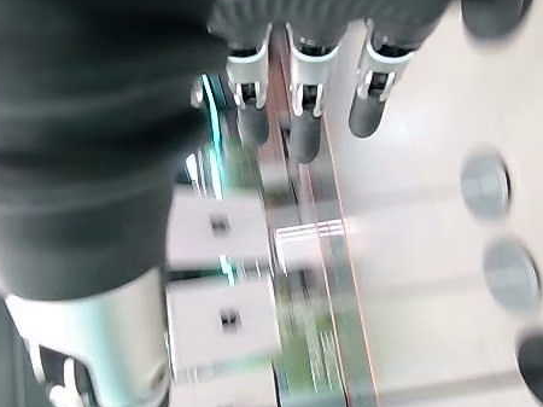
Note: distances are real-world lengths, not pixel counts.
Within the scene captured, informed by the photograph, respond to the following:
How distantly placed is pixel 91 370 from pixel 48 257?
33 millimetres

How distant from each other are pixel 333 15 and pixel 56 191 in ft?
0.22

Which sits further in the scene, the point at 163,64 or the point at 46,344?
the point at 46,344

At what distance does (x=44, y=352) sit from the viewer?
0.09 meters

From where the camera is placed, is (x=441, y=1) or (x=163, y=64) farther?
(x=441, y=1)

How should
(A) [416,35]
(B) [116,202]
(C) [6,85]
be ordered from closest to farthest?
1. (C) [6,85]
2. (B) [116,202]
3. (A) [416,35]

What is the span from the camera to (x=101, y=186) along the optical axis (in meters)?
0.07

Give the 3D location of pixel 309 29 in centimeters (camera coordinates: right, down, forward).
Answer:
(1.2, -5.5, 12.5)

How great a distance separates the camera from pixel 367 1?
8.4 cm

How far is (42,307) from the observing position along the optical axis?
0.268 ft

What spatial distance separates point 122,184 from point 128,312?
0.03 metres

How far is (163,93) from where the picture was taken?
65 millimetres

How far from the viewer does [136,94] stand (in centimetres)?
6.1

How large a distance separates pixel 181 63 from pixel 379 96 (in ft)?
0.36

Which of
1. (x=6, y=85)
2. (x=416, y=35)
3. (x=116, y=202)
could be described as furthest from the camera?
(x=416, y=35)

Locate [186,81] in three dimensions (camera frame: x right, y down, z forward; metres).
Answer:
(-0.015, -0.021, 0.068)

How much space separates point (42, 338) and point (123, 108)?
0.204ft

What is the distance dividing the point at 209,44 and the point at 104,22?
0.73 inches

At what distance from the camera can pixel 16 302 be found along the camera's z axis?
0.08 metres

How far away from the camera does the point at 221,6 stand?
0.07 metres

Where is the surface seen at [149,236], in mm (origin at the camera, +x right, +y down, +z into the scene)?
(-27, 7, 83)

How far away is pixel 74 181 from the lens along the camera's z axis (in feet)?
0.21
